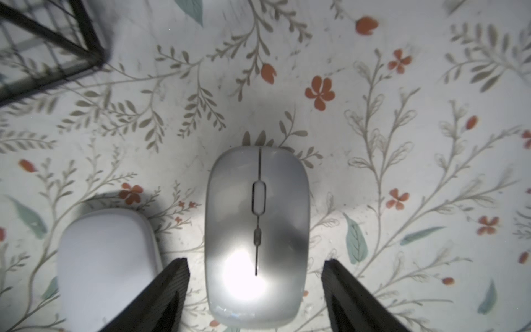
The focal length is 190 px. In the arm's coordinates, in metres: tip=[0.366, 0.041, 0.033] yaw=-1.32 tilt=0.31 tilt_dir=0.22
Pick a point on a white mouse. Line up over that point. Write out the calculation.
White mouse: at (109, 264)
Going straight down, the gripper lands at: (259, 265)
Error right in the image ≈ -0.083 m
Error up in the image ≈ -0.003 m
Image right, in the arm's axes = (cos(yaw), sin(yaw)) = (cos(-1.32), sin(-1.32)) = (0.248, -0.969)
Image up, in the arm's axes = (-sin(yaw), cos(yaw)) = (0.969, 0.248)
Move = error right × image right + error up × image up = -0.083 × (0.248, -0.969) + (-0.003) × (0.969, 0.248) = (-0.023, 0.080) m
Goal = tip + move = (0.366, 0.041) + (-0.023, 0.080) = (0.343, 0.121) m
Distance to move = √((-0.023)² + 0.080²) = 0.083 m
Lined up to begin with (within 0.02 m)? 0.083 ≥ 0.02, so no
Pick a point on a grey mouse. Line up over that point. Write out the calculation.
Grey mouse: at (257, 215)
Going straight down, the gripper lands at: (259, 265)
Error right in the image ≈ -0.002 m
Error up in the image ≈ 0.026 m
Image right, in the arm's axes = (cos(yaw), sin(yaw)) = (cos(-1.32), sin(-1.32)) = (0.248, -0.969)
Image up, in the arm's axes = (-sin(yaw), cos(yaw)) = (0.969, 0.248)
Move = error right × image right + error up × image up = -0.002 × (0.248, -0.969) + 0.026 × (0.969, 0.248) = (0.025, 0.008) m
Goal = tip + move = (0.366, 0.041) + (0.025, 0.008) = (0.391, 0.049) m
Distance to move = √(0.025² + 0.008²) = 0.026 m
Lined up to begin with (within 0.02 m)? 0.026 ≥ 0.02, so no
